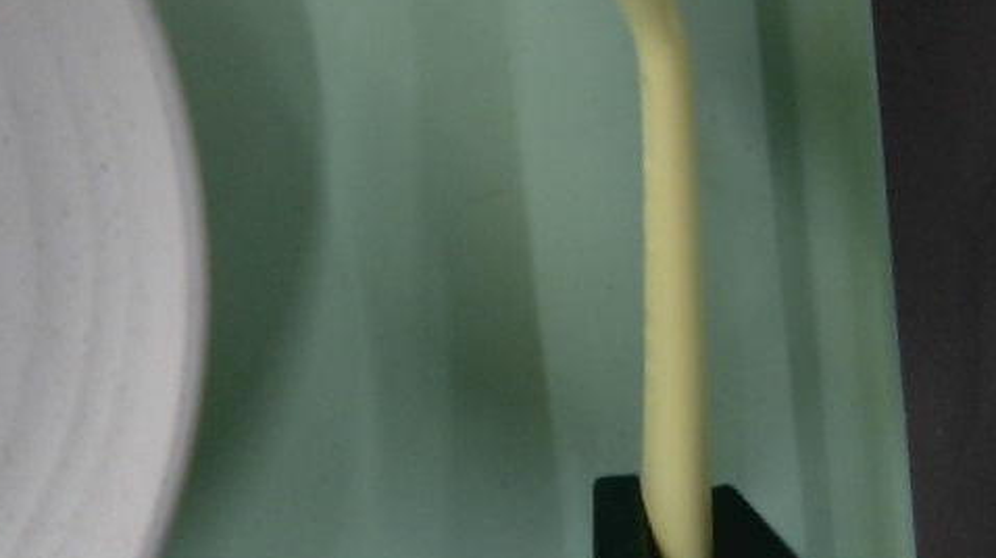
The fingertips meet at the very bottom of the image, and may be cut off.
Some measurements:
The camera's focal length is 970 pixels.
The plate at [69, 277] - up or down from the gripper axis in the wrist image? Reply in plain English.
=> To face the plate head-on, the arm should shift in its camera frame up.
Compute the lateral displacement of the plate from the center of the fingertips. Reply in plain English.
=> Seen from the wrist camera, the plate is offset from the fingertips by 8.7 cm to the left.
